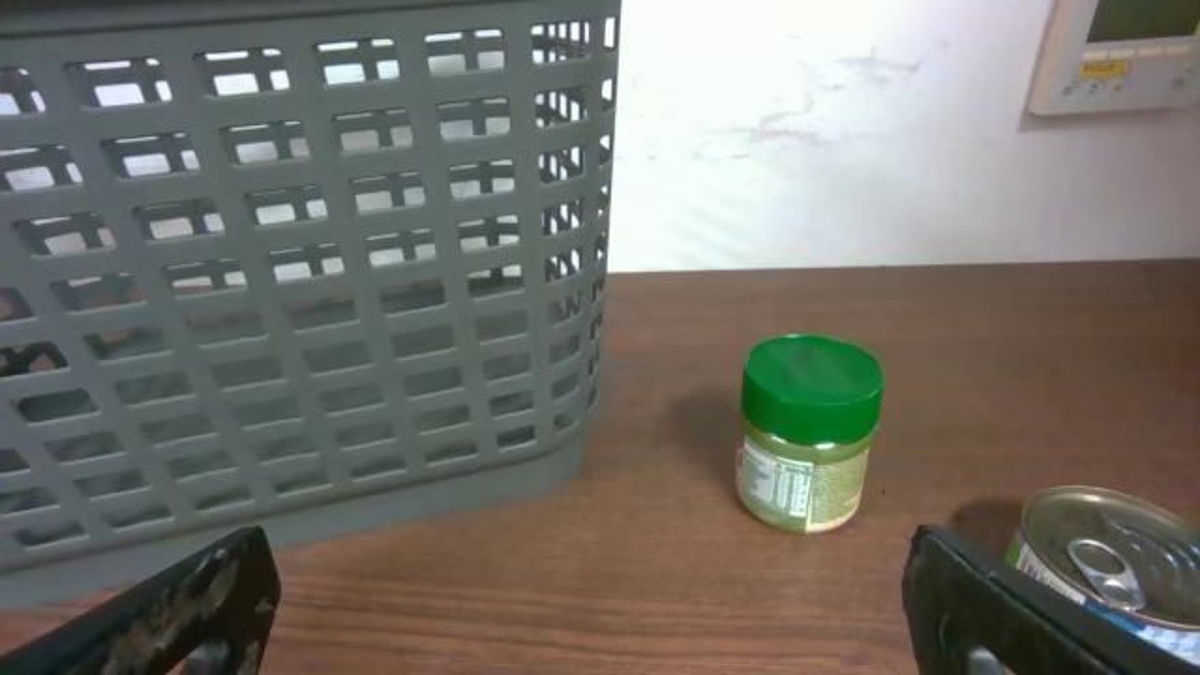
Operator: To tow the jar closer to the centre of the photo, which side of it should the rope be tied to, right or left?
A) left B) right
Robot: A
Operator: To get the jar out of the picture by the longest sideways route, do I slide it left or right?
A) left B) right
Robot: A
